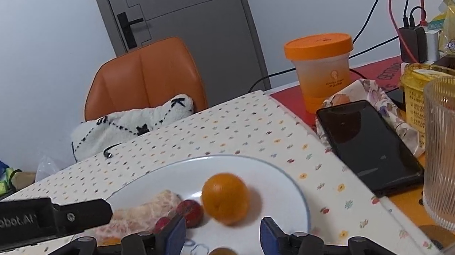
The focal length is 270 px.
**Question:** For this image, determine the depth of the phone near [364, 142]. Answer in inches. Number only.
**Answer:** 10.2

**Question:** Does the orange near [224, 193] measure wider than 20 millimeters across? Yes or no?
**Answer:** Yes.

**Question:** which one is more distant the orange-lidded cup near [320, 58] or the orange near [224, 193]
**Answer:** orange-lidded cup

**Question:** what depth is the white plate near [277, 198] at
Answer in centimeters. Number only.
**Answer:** 21.0

